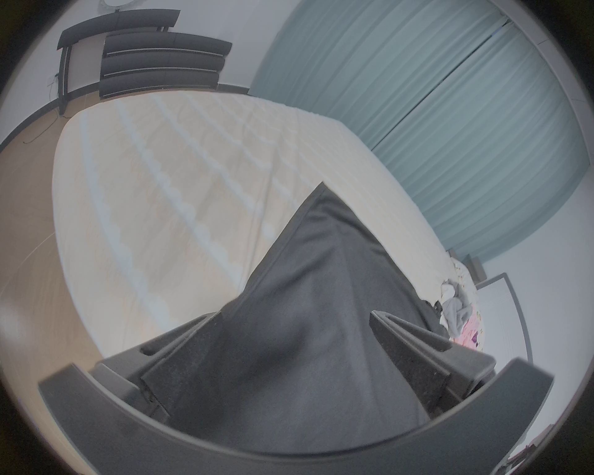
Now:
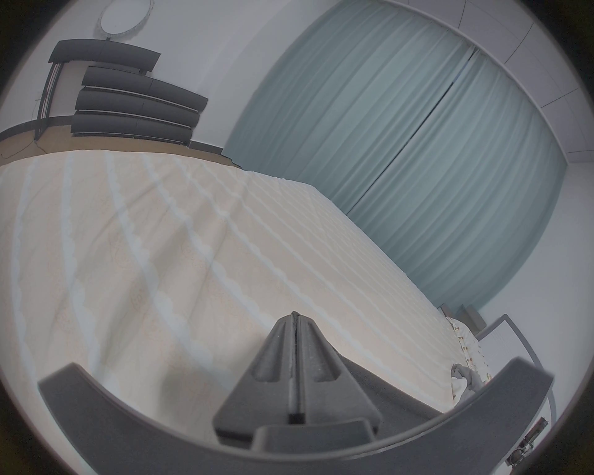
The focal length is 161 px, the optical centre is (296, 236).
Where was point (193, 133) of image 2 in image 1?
[219, 76]
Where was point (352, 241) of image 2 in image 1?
[372, 168]
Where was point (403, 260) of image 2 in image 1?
[418, 199]
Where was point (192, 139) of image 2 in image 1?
[219, 82]
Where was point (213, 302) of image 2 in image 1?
[303, 165]
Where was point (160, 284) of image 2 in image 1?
[280, 154]
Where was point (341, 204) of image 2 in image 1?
[366, 141]
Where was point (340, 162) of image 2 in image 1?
[367, 102]
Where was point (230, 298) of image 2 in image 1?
[309, 166]
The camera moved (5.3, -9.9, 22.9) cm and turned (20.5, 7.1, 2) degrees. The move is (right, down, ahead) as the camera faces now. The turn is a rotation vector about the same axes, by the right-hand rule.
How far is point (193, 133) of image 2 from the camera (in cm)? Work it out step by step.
Same point in image 1: (219, 76)
Lens distortion: too large to triangulate
Depth ≈ 141.5 cm
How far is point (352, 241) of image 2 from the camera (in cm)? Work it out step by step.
Same point in image 1: (372, 168)
Lens distortion: too large to triangulate
Depth ≈ 68.0 cm
